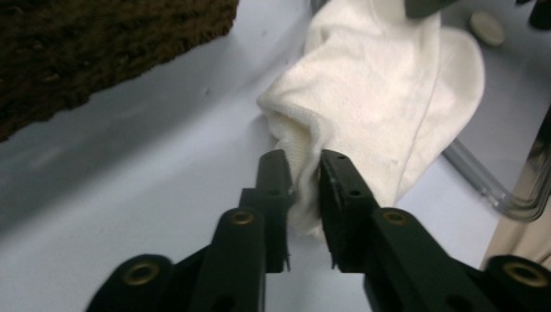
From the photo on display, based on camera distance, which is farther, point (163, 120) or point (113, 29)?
point (163, 120)

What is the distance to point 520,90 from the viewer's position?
22.8 centimetres

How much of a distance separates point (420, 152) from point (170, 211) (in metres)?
0.115

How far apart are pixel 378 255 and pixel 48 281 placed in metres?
0.101

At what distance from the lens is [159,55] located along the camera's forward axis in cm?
12.0

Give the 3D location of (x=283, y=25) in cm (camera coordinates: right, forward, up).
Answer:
(0.6, 16.9, 7.8)

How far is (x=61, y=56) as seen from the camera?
3.56 inches

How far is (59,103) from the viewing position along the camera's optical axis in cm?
10.1

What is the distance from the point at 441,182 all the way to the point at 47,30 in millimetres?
188

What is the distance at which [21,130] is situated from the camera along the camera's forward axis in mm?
103

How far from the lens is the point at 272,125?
11.3 centimetres

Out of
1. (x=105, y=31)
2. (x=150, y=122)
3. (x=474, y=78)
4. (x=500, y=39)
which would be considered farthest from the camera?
(x=500, y=39)

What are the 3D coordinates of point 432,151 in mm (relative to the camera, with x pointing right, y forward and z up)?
(78, 138, 2)

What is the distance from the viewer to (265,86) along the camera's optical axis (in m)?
0.147

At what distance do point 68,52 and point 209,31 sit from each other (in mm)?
63

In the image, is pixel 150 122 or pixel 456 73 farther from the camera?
pixel 456 73

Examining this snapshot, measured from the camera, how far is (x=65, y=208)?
0.323ft

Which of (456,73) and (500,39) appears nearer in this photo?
(456,73)

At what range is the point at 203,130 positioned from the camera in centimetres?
12.7

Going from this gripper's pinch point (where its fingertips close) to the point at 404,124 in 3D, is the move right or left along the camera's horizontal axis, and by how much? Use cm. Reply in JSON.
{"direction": "right", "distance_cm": 4.9}

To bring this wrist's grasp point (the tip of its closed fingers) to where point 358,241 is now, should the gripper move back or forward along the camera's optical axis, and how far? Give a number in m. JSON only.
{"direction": "back", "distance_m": 0.042}

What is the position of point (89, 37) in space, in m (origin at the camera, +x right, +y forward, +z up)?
(-0.062, 0.093, 0.039)

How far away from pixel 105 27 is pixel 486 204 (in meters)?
0.210

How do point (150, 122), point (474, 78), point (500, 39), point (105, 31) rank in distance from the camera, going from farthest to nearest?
1. point (500, 39)
2. point (474, 78)
3. point (150, 122)
4. point (105, 31)

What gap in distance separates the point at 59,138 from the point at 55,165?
0.036 feet

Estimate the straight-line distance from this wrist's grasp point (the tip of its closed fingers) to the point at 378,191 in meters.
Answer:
0.030

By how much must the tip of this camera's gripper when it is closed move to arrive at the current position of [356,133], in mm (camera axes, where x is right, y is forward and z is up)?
(23, 2, 16)
